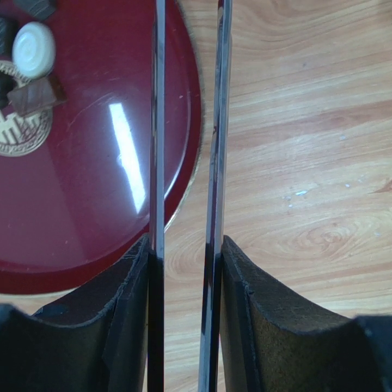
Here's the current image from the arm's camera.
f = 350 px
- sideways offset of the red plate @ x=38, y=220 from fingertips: 12.7cm to the left
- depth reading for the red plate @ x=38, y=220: 30.0cm
